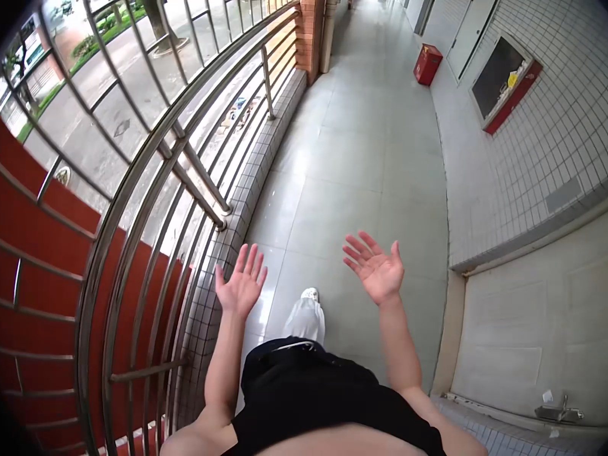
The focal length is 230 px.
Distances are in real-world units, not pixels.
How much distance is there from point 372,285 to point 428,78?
2.932 metres

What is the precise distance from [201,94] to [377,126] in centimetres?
164.3

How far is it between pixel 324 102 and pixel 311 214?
119.9 cm

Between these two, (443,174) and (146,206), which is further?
(443,174)

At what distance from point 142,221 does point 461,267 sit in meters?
1.840

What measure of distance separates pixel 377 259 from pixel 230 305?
1.003 feet

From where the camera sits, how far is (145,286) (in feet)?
2.443

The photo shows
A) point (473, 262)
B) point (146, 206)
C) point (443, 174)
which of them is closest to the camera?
point (146, 206)

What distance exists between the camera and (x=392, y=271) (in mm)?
408

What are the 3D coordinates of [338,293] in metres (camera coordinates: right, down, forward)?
(0.222, 0.434, 1.495)

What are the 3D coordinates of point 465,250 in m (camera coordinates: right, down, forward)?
(1.081, 0.157, 1.301)

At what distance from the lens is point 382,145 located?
190.0 cm

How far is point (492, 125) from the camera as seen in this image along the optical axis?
1016mm

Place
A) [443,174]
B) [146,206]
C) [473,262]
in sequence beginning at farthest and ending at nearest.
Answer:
1. [443,174]
2. [473,262]
3. [146,206]

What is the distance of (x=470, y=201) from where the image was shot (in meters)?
1.302

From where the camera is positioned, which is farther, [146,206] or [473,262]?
[473,262]

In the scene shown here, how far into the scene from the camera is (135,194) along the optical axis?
2213mm

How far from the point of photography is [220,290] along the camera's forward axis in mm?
448

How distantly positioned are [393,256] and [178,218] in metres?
1.804

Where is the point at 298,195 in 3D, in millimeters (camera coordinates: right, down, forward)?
(-45, -242, 1749)

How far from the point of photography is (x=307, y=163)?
1.831m

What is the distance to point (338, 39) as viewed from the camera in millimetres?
3053
